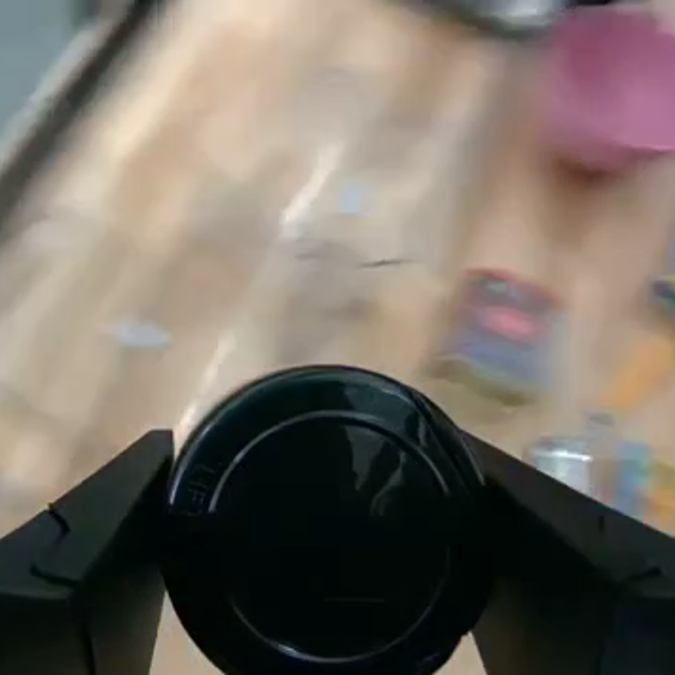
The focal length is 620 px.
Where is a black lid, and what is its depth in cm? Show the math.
Location: (327, 562)
Edges: (167, 525), (482, 521)
Apparent size = √((482 - 167)² + (525 - 521)²) = 315 px
Actual size ≈ 4.1 cm
Distance from the camera = focal length × actual size / apparent size = 620 × 4.1 / 315 = 8.1 cm
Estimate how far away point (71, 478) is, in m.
0.41
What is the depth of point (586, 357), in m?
0.47
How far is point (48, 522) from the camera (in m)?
0.07
